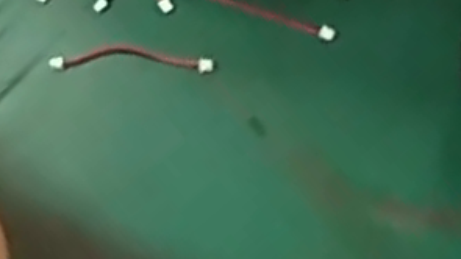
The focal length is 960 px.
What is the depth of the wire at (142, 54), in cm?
33.5
